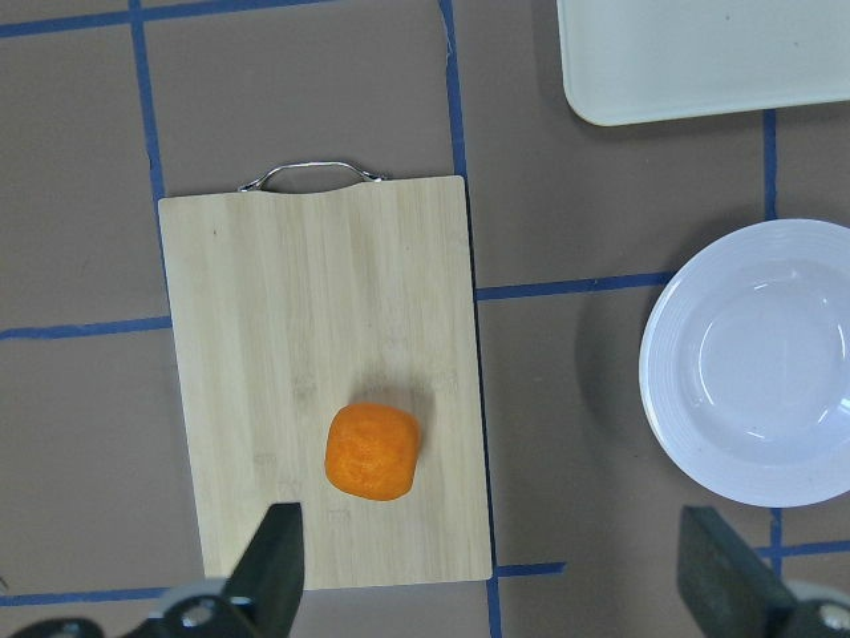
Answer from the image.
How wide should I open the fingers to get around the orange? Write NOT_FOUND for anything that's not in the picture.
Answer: about 2.5 inches
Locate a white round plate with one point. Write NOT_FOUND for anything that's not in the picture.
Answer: column 751, row 363
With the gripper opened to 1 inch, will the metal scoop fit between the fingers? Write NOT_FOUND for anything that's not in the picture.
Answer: NOT_FOUND
